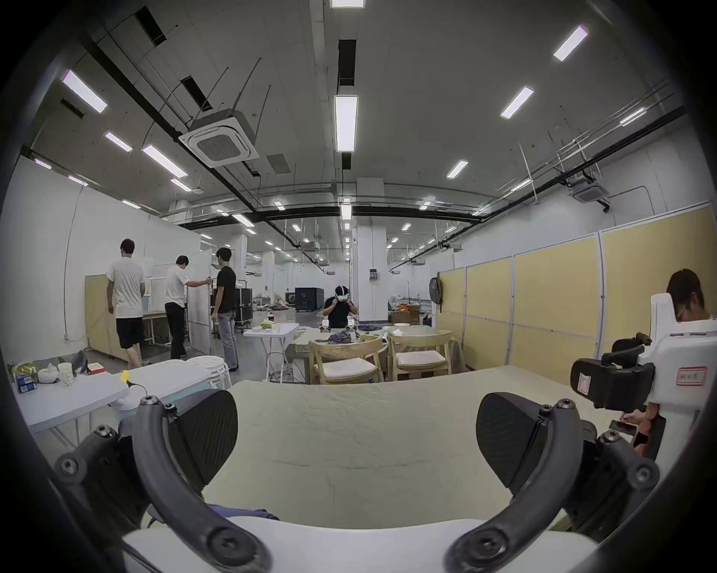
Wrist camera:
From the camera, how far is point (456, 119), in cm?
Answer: 381.4 cm from the camera.
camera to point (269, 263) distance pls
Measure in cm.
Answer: 885.8 cm.
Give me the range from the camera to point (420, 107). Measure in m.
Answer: It's 3.619 m away.
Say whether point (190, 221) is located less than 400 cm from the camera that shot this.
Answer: No
